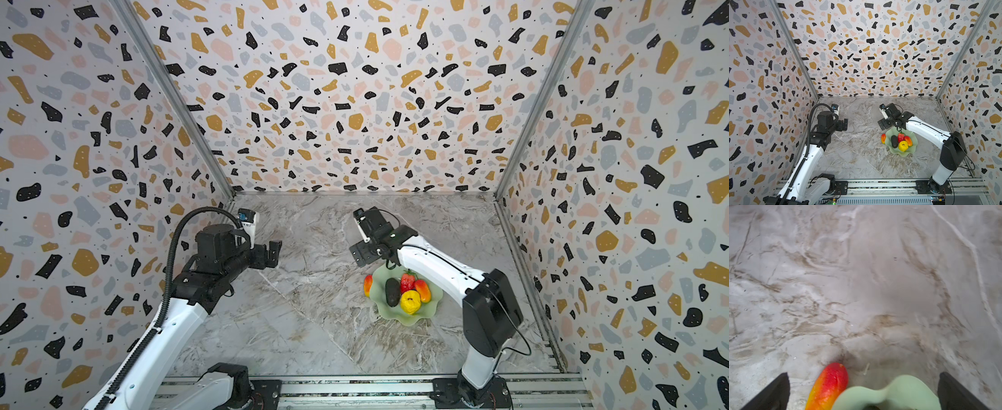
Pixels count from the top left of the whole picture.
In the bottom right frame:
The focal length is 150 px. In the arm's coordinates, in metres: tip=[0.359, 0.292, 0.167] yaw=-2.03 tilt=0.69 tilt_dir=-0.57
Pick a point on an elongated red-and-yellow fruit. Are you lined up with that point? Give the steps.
Elongated red-and-yellow fruit: pixel (825, 394)
Where the gripper would land if lowered vertically: (855, 349)
Error right in the picture ~ -0.038 m
Error up in the picture ~ -0.045 m
Picture right, in the arm's axes = (cos(yaw), sin(yaw)) = (cos(-2.03), sin(-2.03)) = (-0.443, -0.896)
Picture up, in the arm's axes = (-sin(yaw), cos(yaw)) = (0.896, -0.443)
Move = error right * picture right + error up * picture up = -0.038 * (-0.443, -0.896) + (-0.045) * (0.896, -0.443) = (-0.023, 0.054) m
New position = tip + move = (0.359, 0.292) + (-0.023, 0.054) = (0.336, 0.346) m
Length of the move = sqrt((-0.023)**2 + 0.054**2) = 0.059 m
Lined up (within 0.02 m)? 0.059 >= 0.02, so no
